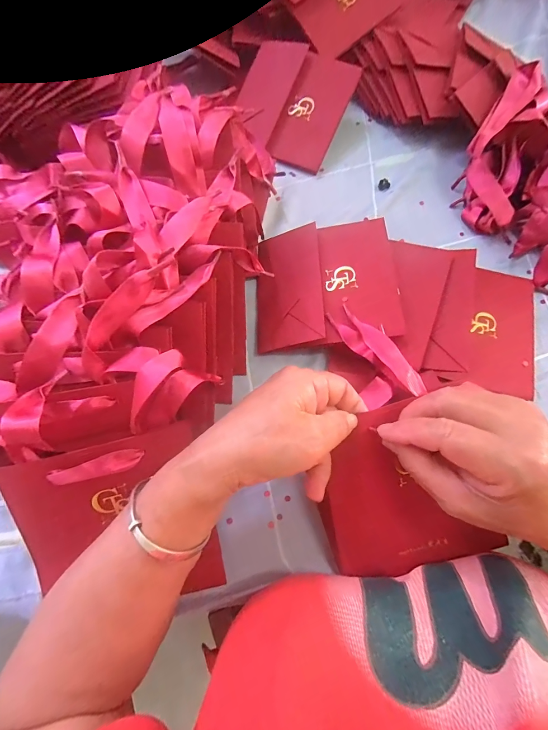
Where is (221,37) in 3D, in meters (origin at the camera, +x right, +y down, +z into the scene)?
(-0.076, -0.470, 0.448)

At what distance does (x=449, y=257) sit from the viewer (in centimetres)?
31.7

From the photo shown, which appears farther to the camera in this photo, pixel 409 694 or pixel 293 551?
pixel 293 551

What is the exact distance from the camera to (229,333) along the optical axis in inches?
11.23

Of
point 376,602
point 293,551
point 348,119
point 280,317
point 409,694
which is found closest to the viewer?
point 409,694

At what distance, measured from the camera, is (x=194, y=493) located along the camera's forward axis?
176 mm

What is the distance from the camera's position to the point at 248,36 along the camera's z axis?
43.0 centimetres

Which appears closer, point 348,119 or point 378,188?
point 378,188

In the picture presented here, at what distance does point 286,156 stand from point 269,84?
97 millimetres

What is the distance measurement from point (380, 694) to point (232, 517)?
0.481 ft

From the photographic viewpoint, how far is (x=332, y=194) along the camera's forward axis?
1.274 feet

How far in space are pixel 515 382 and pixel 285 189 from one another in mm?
331

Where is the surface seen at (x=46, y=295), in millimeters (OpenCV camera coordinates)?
(-173, -53, 237)

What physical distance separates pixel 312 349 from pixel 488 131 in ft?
1.08

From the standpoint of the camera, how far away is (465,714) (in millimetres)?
147

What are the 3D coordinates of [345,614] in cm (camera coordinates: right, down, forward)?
(4.4, 15.4, 19.3)

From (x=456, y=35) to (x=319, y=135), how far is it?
235mm

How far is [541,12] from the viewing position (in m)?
0.51

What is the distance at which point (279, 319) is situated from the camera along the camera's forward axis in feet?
1.02

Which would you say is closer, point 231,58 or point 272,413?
point 272,413

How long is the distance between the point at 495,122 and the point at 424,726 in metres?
0.53

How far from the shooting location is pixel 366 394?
10.38 inches

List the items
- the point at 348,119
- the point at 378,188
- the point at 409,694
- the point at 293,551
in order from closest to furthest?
1. the point at 409,694
2. the point at 293,551
3. the point at 378,188
4. the point at 348,119
